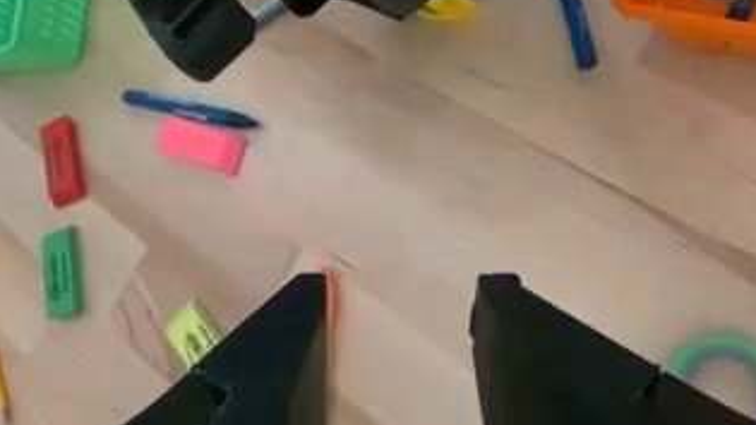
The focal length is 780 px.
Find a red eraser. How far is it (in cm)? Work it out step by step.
Pixel: (61, 133)
Opposite edges: (57, 120), (69, 203)
Apparent span = sqrt((69 - 57)**2 + (203 - 120)**2) = 84 px
Actual span ~ 5.0 cm
Depth = focal length * actual span / apparent span = 780 * 5.0 / 84 = 46.4 cm
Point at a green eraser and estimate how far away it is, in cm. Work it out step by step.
Pixel: (61, 246)
Opposite edges: (58, 232), (66, 318)
Apparent span = sqrt((66 - 58)**2 + (318 - 232)**2) = 86 px
Actual span ~ 4.7 cm
Depth = focal length * actual span / apparent span = 780 * 4.7 / 86 = 42.6 cm
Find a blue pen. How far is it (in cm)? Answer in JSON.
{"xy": [572, 8], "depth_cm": 32.2}
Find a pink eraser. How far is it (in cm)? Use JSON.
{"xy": [193, 142], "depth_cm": 39.8}
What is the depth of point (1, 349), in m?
0.433
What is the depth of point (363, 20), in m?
0.371
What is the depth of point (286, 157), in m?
0.375
